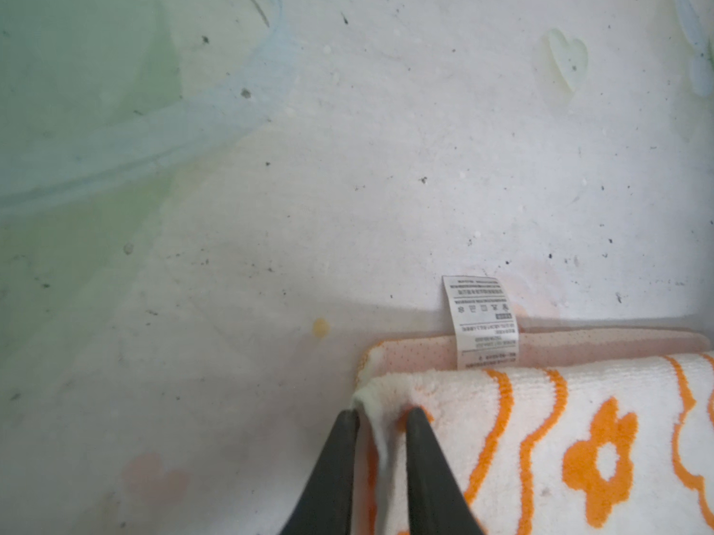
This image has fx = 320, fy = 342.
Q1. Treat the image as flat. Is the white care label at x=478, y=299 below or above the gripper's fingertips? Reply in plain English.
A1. The white care label at x=478, y=299 appears above the gripper's fingertips in the image.

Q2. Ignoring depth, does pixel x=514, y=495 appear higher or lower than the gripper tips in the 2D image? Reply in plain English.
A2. In the 2D image, pixel x=514, y=495 appears lower than the gripper tips.

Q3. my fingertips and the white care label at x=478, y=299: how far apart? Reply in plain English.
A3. The separation between the fingertips and the white care label at x=478, y=299 measures 6.8 cm.

